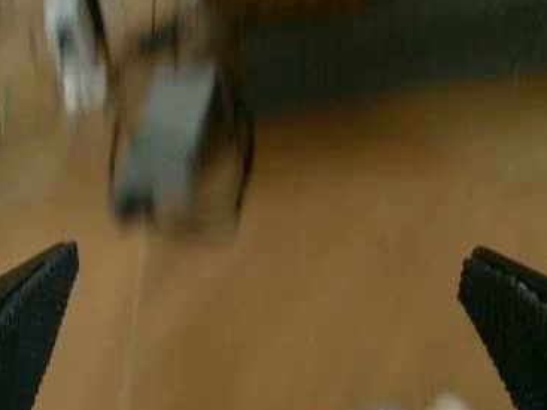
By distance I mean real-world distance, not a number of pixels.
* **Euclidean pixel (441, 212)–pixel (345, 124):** 19.2 cm
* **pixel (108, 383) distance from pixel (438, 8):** 69.5 cm
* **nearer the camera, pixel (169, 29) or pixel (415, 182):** pixel (415, 182)
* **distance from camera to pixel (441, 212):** 67.5 cm
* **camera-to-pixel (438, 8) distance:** 86.1 cm
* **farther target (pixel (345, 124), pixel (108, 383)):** pixel (345, 124)
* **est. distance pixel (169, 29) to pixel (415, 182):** 55.3 cm
